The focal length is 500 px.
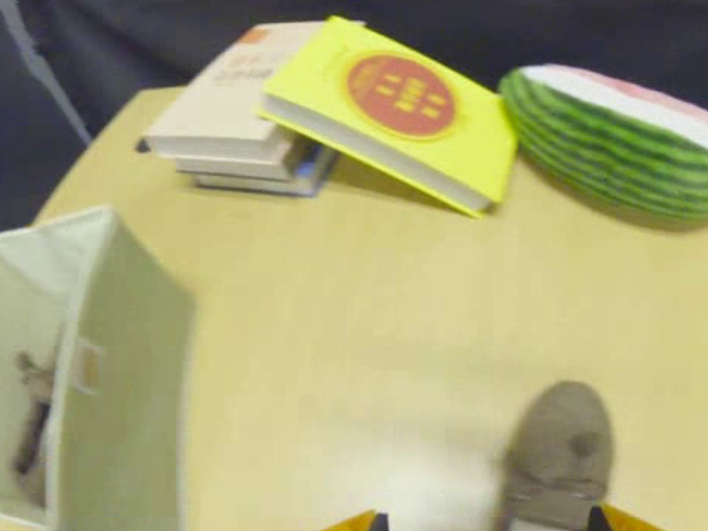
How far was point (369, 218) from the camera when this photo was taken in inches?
21.60

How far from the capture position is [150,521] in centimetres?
34.3

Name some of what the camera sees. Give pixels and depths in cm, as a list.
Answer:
- yellow hardcover book [396, 109]: 49.5 cm
- plush watermelon slice [627, 144]: 40.0 cm
- beige fabric storage box [66, 380]: 29.9 cm
- brown suede-like shoe [549, 499]: 26.7 cm

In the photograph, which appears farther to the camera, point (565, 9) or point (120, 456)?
point (565, 9)

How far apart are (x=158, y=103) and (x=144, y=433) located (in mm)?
679

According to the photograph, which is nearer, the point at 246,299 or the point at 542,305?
the point at 542,305

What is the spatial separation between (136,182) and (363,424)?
51.1cm

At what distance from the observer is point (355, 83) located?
0.496 metres

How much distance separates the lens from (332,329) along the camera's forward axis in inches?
18.41

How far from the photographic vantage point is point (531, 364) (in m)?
0.411

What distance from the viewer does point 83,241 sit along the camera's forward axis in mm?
410

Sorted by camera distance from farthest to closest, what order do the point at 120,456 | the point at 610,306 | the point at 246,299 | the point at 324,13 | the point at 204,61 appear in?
the point at 204,61 > the point at 324,13 > the point at 246,299 > the point at 610,306 > the point at 120,456

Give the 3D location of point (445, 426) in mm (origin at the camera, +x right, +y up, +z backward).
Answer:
(72, -152, -390)

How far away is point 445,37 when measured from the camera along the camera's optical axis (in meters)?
0.662

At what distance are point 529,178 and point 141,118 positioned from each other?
2.150 feet

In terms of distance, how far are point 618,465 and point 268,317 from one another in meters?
0.358

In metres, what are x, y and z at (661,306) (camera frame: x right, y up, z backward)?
(0.297, -0.040, -0.422)

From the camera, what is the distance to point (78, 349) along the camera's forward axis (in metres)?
0.320
